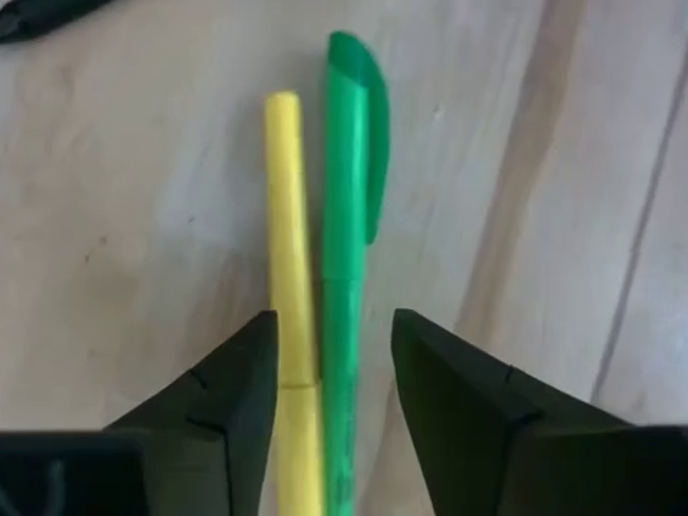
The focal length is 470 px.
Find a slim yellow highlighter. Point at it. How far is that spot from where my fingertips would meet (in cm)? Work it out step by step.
Where the fingertips would meet: pixel (346, 335), depth: about 10.9 cm
Slim yellow highlighter: pixel (293, 300), depth: about 11.8 cm
Ahead = object depth - fingertip depth = 11.8 - 10.9 = 0.9 cm
Right of the fingertips: about -1.3 cm
Down from the fingertips: about -0.7 cm
Straight-line distance = sqrt(ahead^2 + right^2 + down^2) = sqrt(0.9^2 + (-1.3)^2 + (-0.7)^2) = 1.7 cm
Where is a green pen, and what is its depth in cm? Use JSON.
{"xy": [350, 245], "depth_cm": 12.0}
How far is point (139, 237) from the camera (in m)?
0.12
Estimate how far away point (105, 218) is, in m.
0.12
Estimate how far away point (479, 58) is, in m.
0.13
